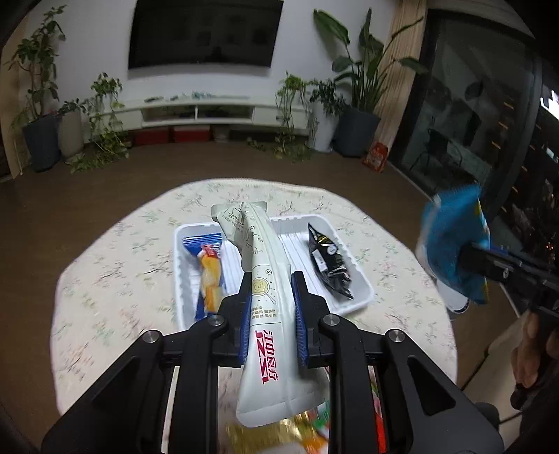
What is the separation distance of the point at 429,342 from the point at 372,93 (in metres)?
2.51

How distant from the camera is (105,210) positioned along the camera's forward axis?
110.3 cm

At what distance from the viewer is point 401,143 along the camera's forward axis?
99.97 inches

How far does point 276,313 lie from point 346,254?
33.5 centimetres

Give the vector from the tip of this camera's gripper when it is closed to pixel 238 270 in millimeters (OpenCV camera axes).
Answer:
(-59, 44, 235)

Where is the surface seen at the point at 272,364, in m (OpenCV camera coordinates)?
(0.000, 0.059, 0.077)

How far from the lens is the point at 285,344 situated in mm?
84

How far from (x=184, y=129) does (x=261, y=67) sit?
97.3 centimetres

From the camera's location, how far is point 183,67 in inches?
58.29

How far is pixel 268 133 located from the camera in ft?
6.99

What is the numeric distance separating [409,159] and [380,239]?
2.85 metres

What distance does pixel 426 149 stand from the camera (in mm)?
2291

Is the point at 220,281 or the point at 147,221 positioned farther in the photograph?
the point at 147,221

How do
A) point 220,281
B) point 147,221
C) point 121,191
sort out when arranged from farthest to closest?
point 121,191, point 147,221, point 220,281

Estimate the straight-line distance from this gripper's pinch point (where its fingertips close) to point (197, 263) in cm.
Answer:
26.2

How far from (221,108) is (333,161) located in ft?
4.25

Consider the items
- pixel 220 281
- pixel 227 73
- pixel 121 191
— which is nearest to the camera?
pixel 220 281

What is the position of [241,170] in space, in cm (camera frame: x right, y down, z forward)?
(-25.5, -43.5, 167.7)

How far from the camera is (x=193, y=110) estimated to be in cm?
182.1

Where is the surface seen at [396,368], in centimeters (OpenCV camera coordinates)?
(3.9, 4.6, 4.9)

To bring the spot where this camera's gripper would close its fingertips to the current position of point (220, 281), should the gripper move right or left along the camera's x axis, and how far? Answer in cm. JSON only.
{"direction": "left", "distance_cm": 7.7}

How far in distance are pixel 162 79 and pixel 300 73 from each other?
4.460 ft

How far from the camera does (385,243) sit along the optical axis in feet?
1.59

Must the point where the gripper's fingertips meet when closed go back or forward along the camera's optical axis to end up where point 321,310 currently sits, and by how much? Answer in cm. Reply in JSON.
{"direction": "back", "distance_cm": 4.3}

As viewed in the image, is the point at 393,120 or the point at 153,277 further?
the point at 393,120

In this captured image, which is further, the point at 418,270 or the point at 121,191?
the point at 121,191

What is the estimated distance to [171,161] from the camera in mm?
1659
